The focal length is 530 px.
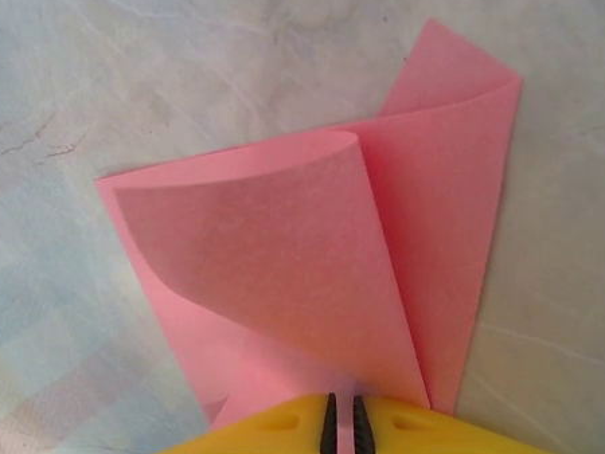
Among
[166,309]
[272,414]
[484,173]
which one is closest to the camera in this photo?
[484,173]

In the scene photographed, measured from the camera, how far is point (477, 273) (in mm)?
66

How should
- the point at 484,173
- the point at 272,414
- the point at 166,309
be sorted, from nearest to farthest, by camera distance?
1. the point at 484,173
2. the point at 272,414
3. the point at 166,309

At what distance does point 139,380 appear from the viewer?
136mm

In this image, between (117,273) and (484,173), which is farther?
(117,273)

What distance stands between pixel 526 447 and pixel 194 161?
0.211 feet

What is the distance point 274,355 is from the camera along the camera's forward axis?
98 millimetres

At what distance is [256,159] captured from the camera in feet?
0.258

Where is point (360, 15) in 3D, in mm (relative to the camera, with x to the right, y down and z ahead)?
(7, -24, 60)

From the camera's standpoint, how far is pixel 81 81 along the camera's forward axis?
0.311 ft

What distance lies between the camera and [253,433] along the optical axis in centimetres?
7.5

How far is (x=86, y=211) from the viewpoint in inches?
4.47

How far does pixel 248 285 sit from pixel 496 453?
1.87 inches

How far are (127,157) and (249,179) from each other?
29 millimetres

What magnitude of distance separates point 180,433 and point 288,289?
0.070 meters

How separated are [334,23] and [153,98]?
0.120 ft

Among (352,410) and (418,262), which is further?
(352,410)

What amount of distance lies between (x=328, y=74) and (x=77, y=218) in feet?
0.245

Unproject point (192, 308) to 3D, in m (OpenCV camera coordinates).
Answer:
(-0.022, 0.016, 0.107)

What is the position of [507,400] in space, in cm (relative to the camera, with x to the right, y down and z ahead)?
(2.9, 2.5, 7.3)

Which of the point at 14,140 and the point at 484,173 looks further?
the point at 14,140

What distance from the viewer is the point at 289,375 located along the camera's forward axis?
0.322 ft

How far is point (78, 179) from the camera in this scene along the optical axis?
11.0 centimetres
